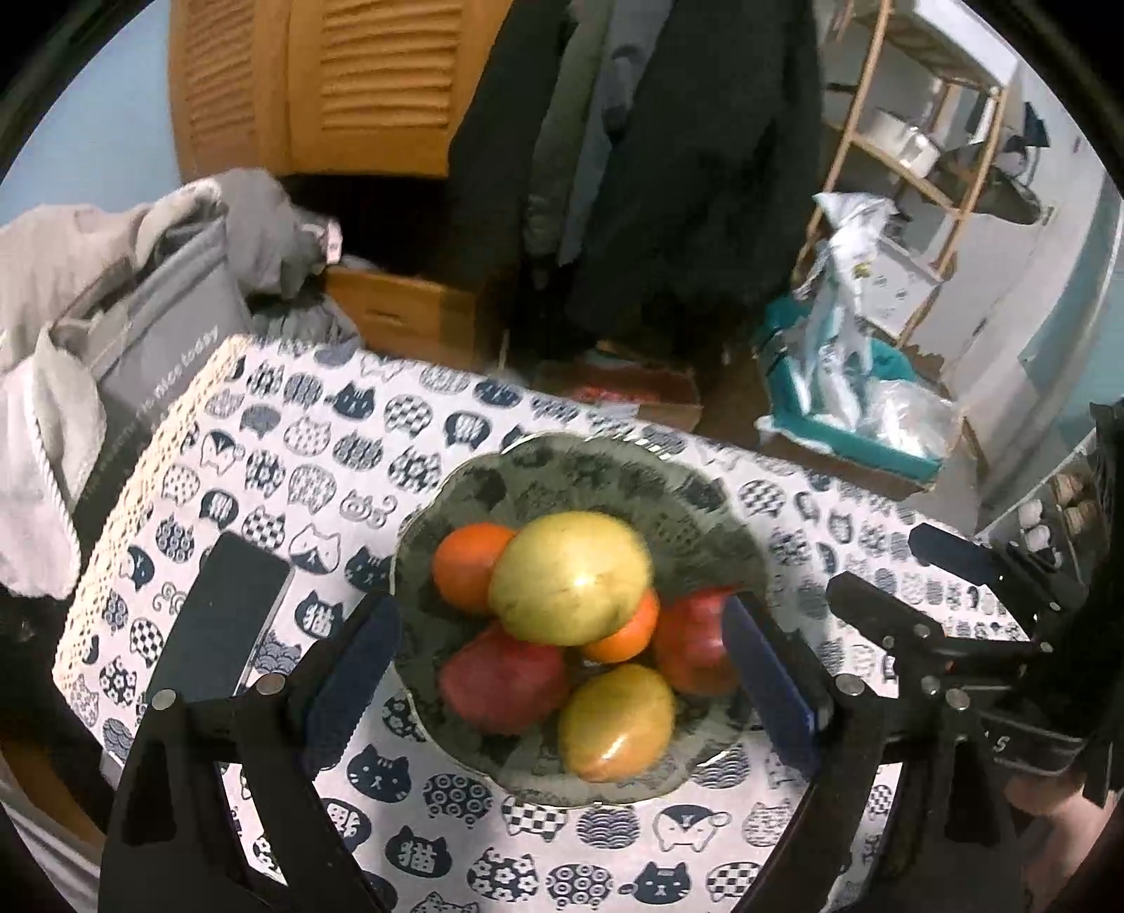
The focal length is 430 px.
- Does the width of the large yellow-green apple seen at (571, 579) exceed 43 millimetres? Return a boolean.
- True
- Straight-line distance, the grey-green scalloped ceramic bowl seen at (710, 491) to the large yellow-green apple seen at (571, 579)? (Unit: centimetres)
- 20.0 centimetres
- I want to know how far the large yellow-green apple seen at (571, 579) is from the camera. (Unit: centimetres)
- 18.7 centimetres
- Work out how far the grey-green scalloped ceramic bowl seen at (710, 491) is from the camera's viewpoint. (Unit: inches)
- 13.5 inches
